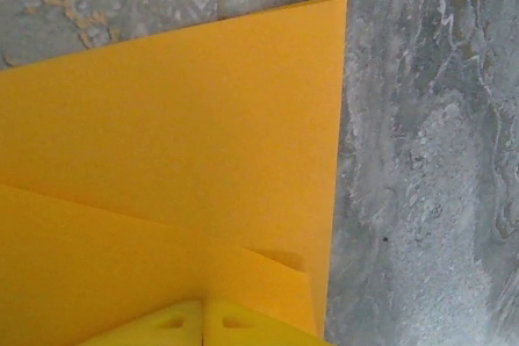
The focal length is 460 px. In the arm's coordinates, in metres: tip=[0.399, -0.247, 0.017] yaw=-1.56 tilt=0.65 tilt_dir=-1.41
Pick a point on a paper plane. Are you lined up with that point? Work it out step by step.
Paper plane: pixel (106, 165)
Spot straight below the gripper: (197, 324)
Offset right in the image ~ -0.019 m
Offset up in the image ~ 0.040 m
Image right, in the arm's axes = (cos(yaw), sin(yaw)) = (cos(-1.56), sin(-1.56)) = (0.011, -1.000)
Image up, in the arm's axes = (-sin(yaw), cos(yaw)) = (1.000, 0.011)
Move = offset right * image right + offset up * image up = -0.019 * (0.011, -1.000) + 0.040 * (1.000, 0.011) = (0.040, 0.019) m
New position = tip + move = (0.399, -0.247) + (0.040, 0.019) = (0.439, -0.228) m
Distance to move = sqrt(0.040**2 + 0.019**2) = 0.044 m
Lined up (within 0.02 m)? 0.044 >= 0.02, so no
